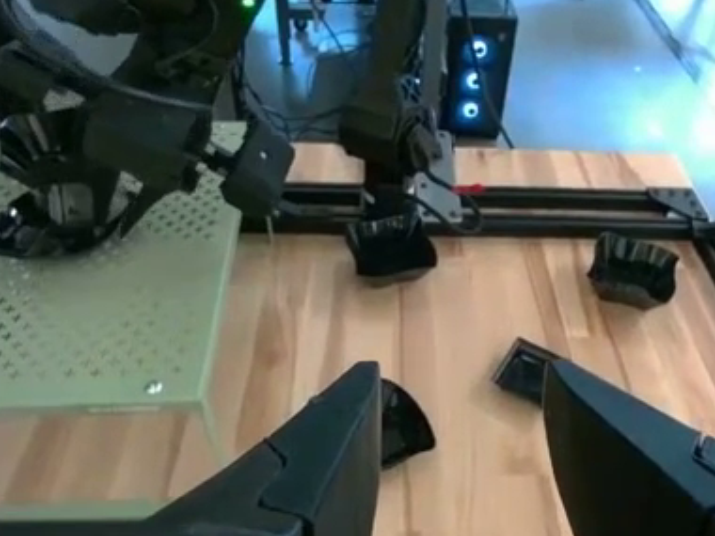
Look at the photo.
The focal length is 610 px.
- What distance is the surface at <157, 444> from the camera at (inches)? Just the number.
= 20.5
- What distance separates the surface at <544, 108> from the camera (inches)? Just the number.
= 104.0
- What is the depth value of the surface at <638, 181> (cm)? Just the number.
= 77.6
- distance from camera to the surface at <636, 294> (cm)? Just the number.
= 60.7
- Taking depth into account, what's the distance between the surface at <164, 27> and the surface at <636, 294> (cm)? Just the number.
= 49.5
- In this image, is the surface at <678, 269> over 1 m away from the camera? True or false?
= false
